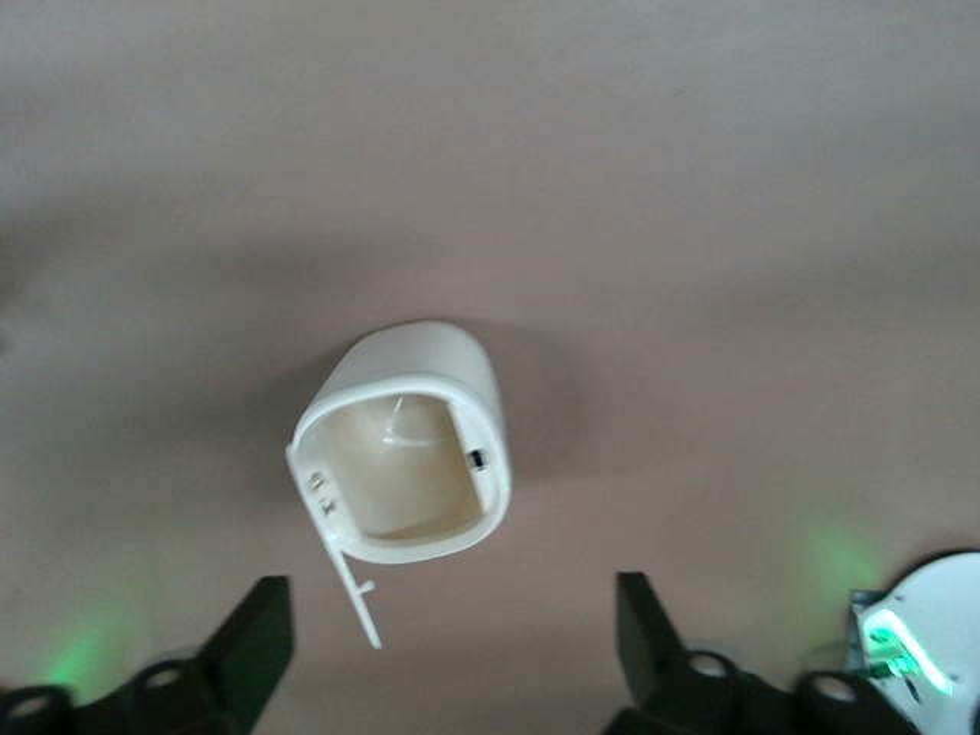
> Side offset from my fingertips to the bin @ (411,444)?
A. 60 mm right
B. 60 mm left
B
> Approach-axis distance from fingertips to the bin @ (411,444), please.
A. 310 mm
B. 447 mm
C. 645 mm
A
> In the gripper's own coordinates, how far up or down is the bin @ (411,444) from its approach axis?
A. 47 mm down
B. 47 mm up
A
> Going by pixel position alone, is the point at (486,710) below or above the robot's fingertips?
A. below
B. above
A
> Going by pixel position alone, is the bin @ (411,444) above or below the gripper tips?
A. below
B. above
B
